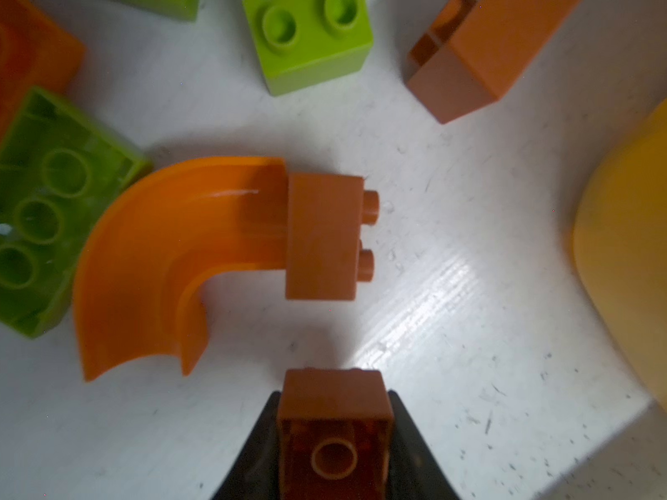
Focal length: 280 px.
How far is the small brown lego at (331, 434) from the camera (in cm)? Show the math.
Real size: about 3.2 cm
Endpoints: (277, 434), (392, 434)
Apparent size = 392 - 277 = 115 px
Distance from the camera = focal length * real size / apparent size = 280 * 3.2 / 115 = 7.8 cm
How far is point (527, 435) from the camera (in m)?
0.131
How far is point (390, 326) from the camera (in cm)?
11.4
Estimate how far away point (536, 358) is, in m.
0.124
